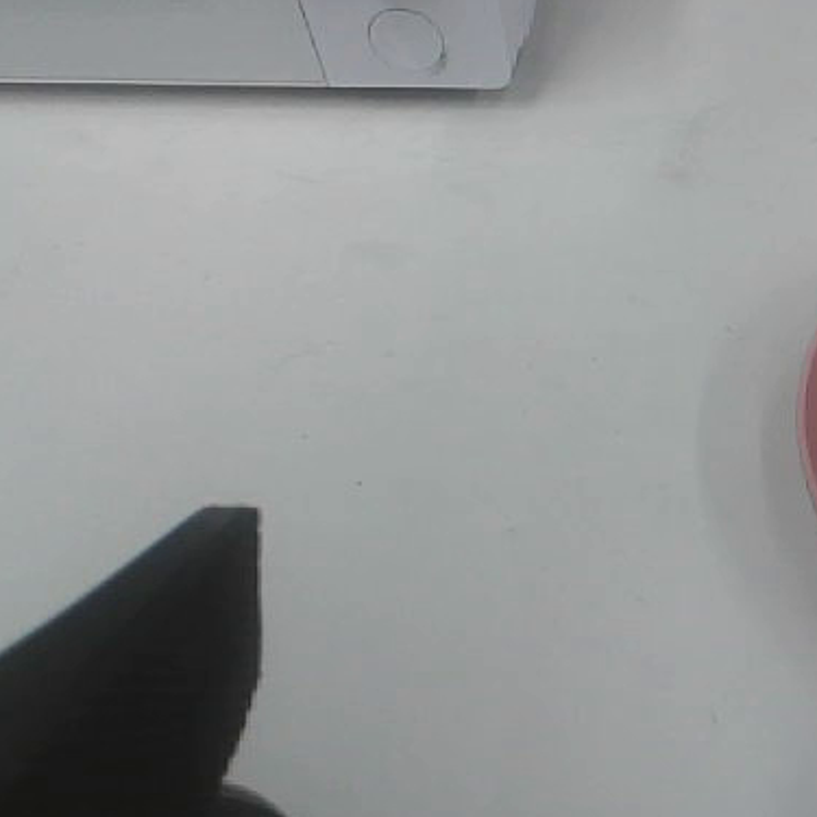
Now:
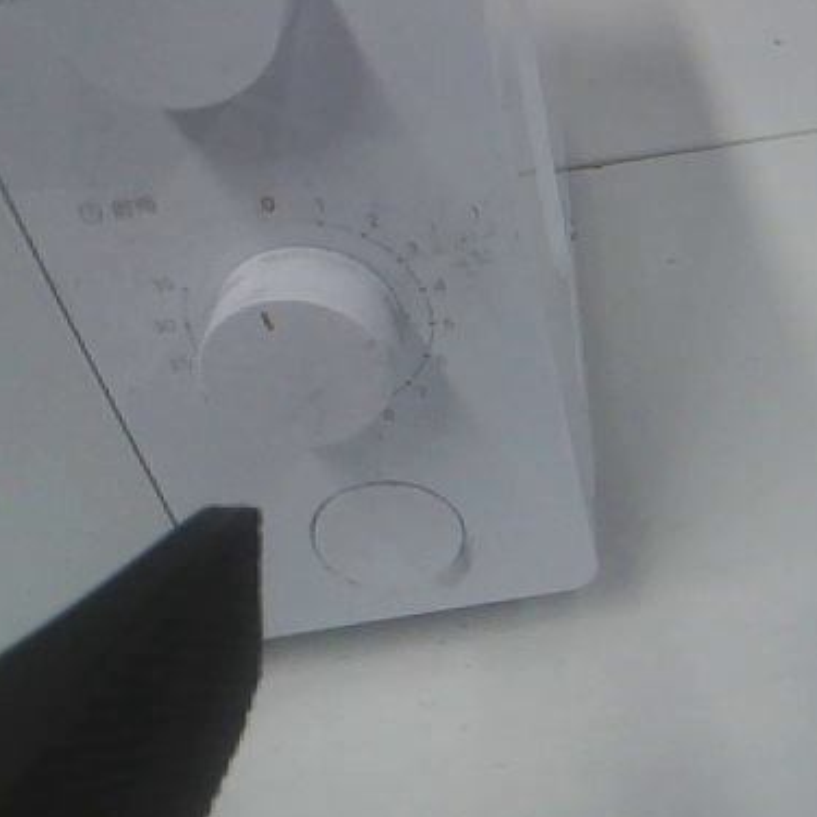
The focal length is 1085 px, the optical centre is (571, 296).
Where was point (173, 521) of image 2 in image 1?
[302, 13]
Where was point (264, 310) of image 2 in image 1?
out of view
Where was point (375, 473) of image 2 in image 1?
[401, 4]
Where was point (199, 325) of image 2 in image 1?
out of view
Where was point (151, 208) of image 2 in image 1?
out of view
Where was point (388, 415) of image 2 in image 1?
out of view
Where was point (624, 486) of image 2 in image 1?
[546, 52]
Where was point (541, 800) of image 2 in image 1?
[462, 175]
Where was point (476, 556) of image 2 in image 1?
[448, 59]
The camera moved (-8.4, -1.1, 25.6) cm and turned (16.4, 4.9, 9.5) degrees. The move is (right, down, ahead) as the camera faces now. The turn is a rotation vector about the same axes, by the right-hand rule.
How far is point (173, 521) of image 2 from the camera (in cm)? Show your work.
Match in image 1: (302, 13)
Lens distortion: small
With the camera's turn undone = (302, 13) rotated by (-16.4, -4.9, -9.5) degrees = (192, 381)
Parallax in y = 381 - 521 = -140 px
Pixels from centre = 381 - 296 = 85 px
Depth = (focal length × move down - pixels from centre × move ahead) / parallax = (1085 × (-1.1) - 85 × 25.6) / (-140) = (-1193.5 - 2176) / (-140) = -3369.5 / (-140) = 24.1 cm
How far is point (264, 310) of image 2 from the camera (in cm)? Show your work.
Match in image 1: out of view, so can't triangulate
Depth by eye ≈ 19.9 cm
